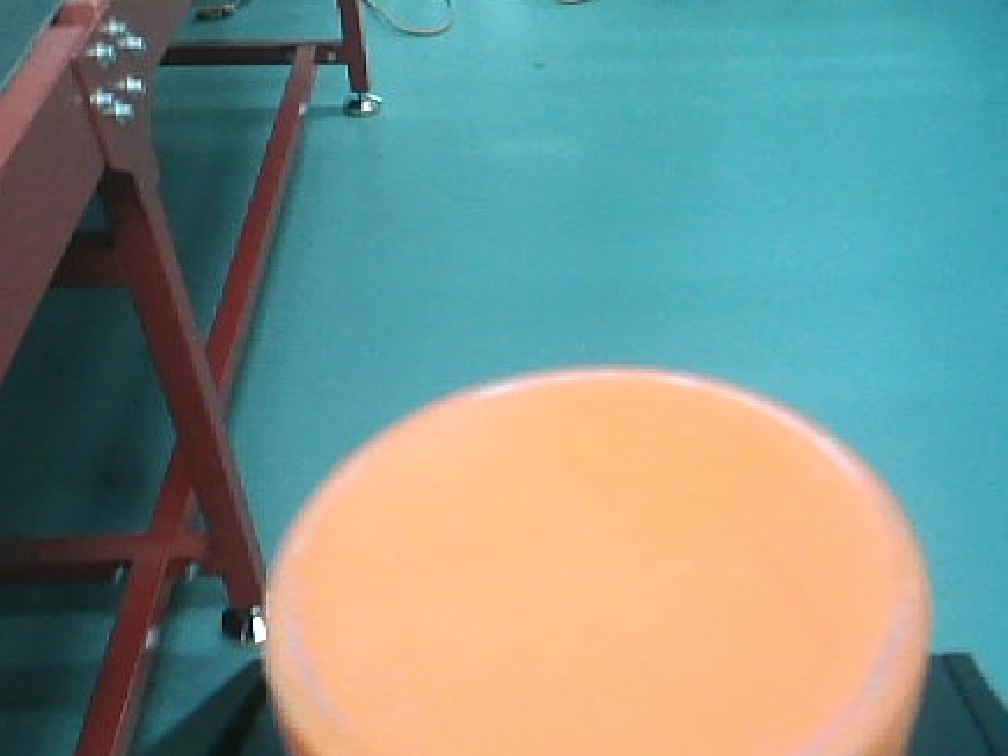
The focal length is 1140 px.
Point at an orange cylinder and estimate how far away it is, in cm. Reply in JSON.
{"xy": [599, 592], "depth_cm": 9.2}
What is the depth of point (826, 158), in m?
2.244
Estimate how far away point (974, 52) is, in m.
2.577
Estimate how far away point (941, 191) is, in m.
2.163
